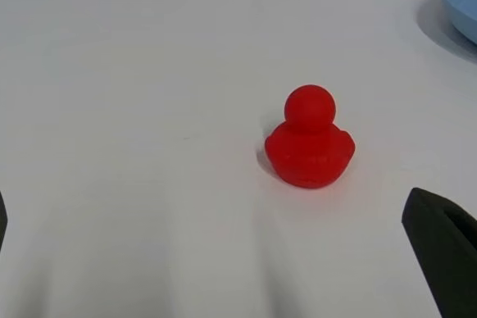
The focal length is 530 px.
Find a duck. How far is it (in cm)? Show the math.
Location: (310, 139)
Edge pixels: (290, 183), (334, 100)
Span in pixels = √((334 - 290)² + (183 - 100)²) = 94 px
Actual span ≈ 4.9 cm
Depth = focal length · actual span / span in pixels = 530 · 4.9 / 94 = 27.6 cm
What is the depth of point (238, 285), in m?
0.233
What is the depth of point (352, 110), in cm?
33.0
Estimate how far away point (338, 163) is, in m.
0.264
